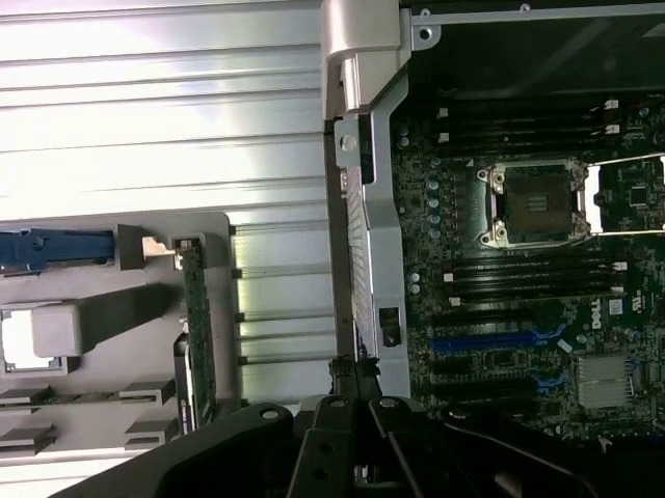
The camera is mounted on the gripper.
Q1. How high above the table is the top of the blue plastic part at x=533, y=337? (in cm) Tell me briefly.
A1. Its top is 2.9 cm up.

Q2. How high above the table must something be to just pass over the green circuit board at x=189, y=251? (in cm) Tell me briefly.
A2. Its top is 7.5 cm up.

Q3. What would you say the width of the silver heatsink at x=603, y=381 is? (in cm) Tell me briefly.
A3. Somewhere near 4.5 cm.

